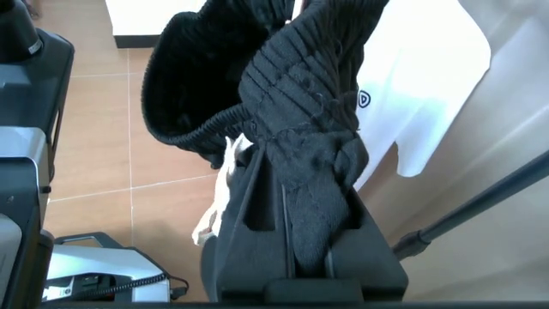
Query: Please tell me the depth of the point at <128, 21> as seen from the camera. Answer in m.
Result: 1.80
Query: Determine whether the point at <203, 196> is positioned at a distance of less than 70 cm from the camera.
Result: no
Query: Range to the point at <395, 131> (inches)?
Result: 26
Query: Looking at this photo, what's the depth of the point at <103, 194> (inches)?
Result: 48
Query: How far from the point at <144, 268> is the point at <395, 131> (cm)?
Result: 81
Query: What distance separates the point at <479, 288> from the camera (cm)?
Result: 63
